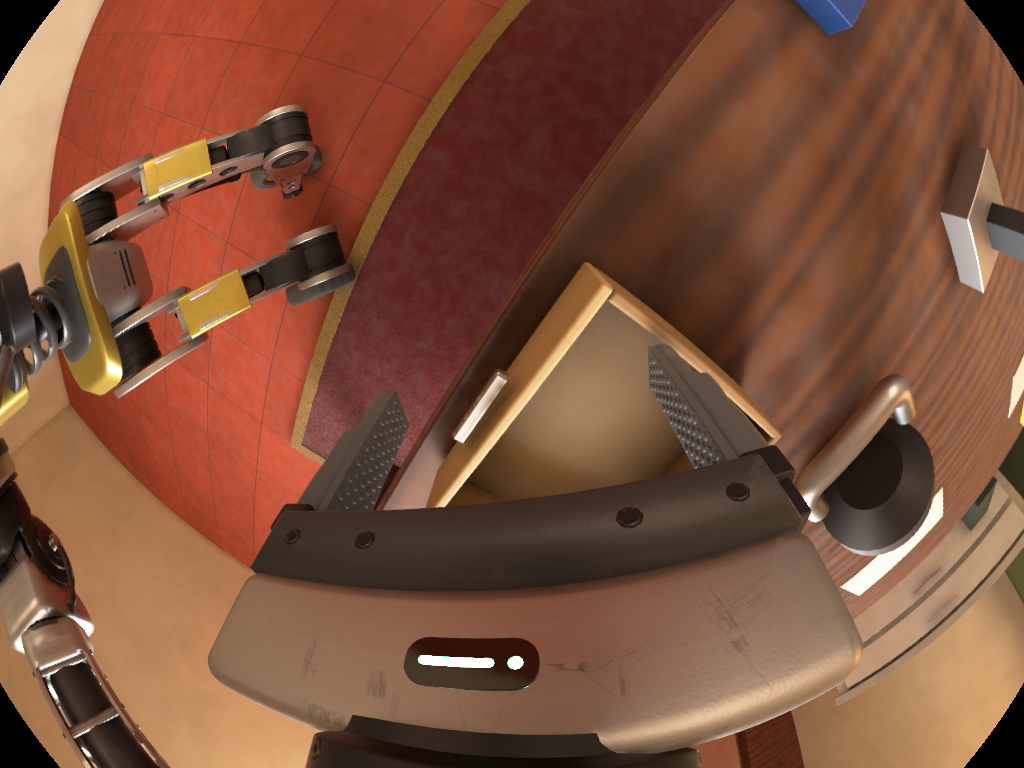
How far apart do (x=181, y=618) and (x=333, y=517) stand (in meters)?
3.09

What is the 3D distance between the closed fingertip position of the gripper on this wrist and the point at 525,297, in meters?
0.07

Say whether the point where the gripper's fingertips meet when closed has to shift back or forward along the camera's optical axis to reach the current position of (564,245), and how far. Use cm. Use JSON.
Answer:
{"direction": "forward", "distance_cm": 3.0}

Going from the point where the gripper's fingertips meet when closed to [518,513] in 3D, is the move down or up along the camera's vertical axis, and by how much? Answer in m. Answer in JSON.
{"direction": "down", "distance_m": 0.022}

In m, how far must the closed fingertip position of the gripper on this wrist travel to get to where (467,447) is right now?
0.07

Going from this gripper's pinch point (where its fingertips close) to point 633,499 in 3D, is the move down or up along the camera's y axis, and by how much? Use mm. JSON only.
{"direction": "down", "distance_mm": 19}

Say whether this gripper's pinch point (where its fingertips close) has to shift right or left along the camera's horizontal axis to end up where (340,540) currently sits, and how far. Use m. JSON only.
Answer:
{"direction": "left", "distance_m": 0.039}

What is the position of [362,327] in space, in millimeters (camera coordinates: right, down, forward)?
(-459, -173, 1022)

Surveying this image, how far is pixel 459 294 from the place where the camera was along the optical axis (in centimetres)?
96.3

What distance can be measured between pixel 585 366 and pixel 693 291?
0.08 meters

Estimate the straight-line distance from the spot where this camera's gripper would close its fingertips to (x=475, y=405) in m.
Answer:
0.04

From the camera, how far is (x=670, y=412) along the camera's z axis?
120 mm

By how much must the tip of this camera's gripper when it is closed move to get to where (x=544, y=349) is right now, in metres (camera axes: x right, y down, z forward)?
(0.011, -0.018, 0.010)

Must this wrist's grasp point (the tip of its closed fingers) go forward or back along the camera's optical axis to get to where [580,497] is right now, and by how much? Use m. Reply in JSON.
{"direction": "back", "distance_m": 0.090}

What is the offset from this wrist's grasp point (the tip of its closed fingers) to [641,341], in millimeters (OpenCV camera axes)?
(72, -27, 46)

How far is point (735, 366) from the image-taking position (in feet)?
0.69

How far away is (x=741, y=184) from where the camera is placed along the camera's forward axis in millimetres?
155

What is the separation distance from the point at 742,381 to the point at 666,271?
101mm

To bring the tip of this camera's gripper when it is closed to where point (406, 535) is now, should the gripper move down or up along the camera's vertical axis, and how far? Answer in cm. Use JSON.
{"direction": "down", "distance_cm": 2.7}

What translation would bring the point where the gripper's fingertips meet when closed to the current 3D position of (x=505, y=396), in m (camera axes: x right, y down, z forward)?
(-0.007, 0.004, 0.031)
